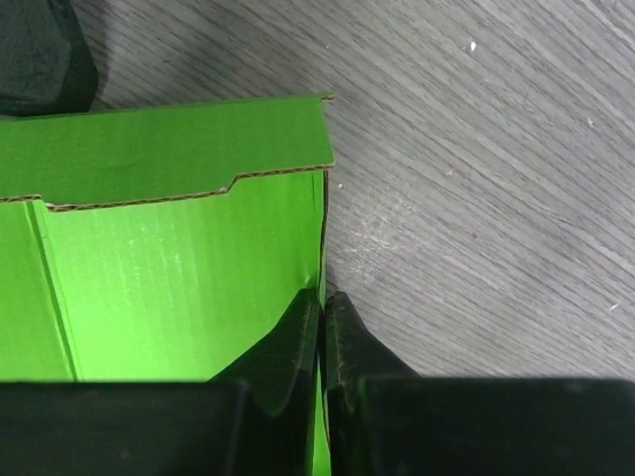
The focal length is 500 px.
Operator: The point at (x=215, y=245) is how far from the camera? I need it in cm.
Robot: 14
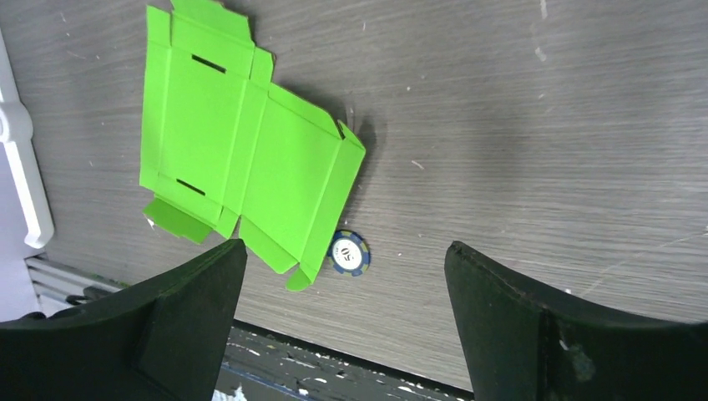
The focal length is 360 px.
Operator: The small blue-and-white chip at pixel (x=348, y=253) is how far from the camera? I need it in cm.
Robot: 29
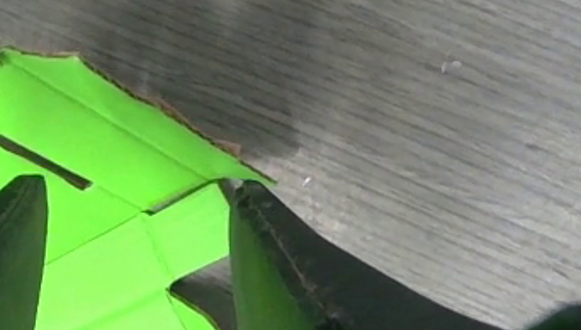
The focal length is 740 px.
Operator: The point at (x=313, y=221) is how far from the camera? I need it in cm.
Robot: 21
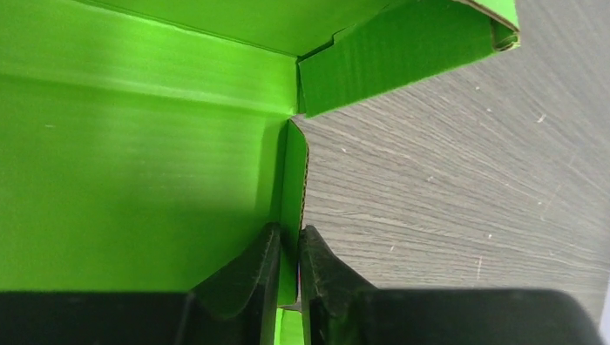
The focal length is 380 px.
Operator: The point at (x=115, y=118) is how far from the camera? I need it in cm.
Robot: 11
